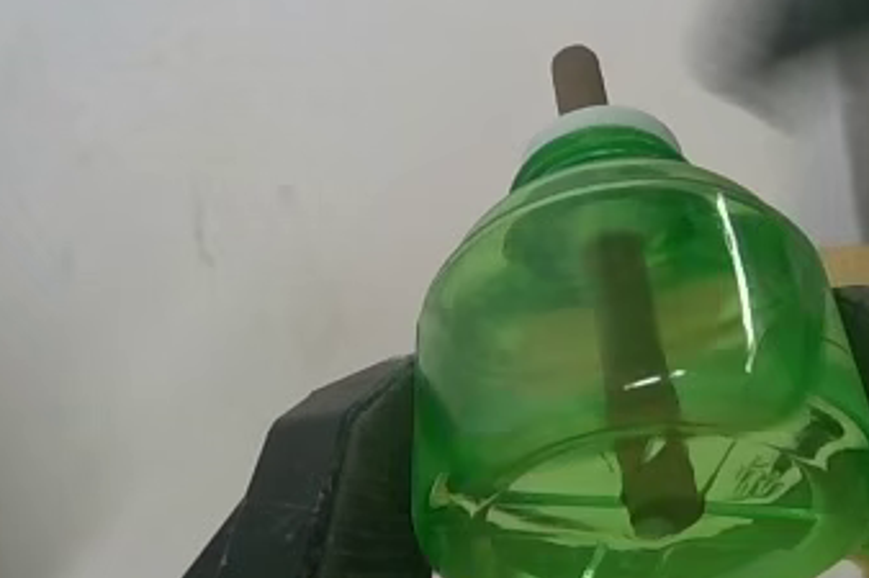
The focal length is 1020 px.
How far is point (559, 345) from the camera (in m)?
0.090
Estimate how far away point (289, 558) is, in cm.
6.8
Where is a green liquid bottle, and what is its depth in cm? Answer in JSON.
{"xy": [646, 437], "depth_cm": 8.5}
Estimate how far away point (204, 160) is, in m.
0.325
